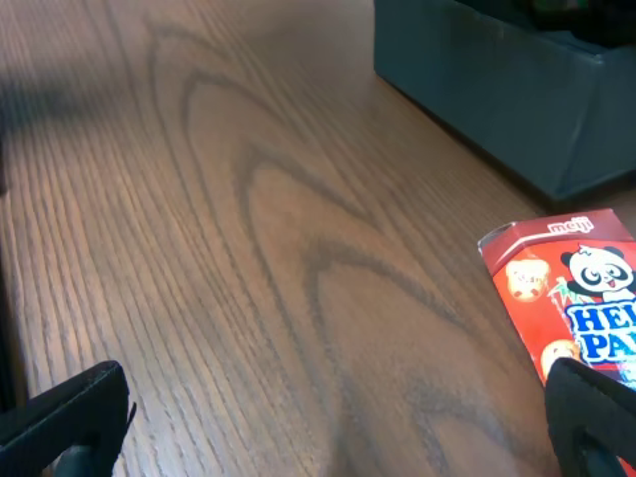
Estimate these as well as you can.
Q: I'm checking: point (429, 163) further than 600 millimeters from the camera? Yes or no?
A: No
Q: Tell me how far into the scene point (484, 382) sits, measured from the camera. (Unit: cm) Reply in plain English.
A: The estimated depth of point (484, 382) from the camera is 21.0 centimeters.
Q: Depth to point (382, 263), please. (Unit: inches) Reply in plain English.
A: The range from the camera to point (382, 263) is 9.9 inches.
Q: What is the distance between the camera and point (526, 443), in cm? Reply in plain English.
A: Looking through the camera, point (526, 443) is about 19.3 centimeters away.
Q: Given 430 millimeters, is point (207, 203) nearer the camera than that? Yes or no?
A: Yes
